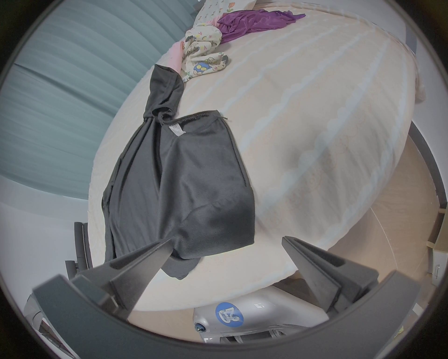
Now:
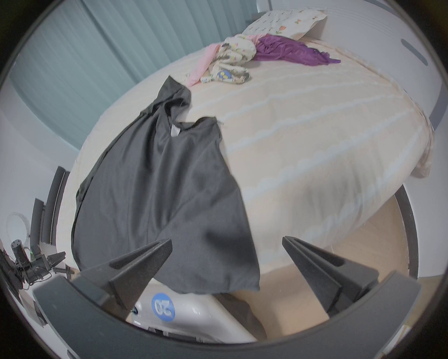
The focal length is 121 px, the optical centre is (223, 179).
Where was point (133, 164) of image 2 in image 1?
[147, 194]
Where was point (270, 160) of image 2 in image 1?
[299, 133]
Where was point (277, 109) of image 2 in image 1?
[276, 79]
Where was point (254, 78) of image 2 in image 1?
[234, 59]
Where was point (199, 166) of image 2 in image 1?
[224, 168]
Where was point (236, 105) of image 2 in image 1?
[231, 91]
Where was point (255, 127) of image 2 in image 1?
[264, 104]
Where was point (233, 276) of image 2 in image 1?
hidden
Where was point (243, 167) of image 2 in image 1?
[275, 151]
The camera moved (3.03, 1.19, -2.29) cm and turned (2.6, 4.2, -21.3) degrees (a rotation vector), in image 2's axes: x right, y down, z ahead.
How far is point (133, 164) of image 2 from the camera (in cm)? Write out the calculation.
In image 1: (147, 194)
Lens distortion: too large to triangulate
Depth by eye ≈ 23.6 cm
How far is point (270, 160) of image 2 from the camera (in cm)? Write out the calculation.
In image 1: (299, 133)
Lens distortion: too large to triangulate
Depth by eye ≈ 15.6 cm
